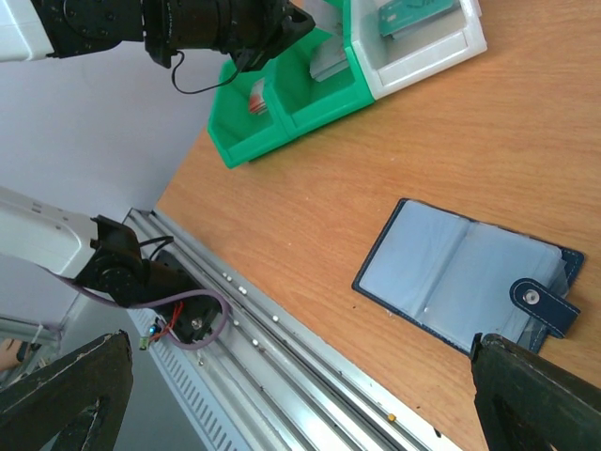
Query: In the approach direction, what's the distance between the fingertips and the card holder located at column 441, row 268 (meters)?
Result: 0.190
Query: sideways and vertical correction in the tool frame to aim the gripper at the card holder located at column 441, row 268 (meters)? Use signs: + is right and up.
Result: (0.118, -0.096)
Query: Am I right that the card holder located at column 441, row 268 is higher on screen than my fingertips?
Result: yes
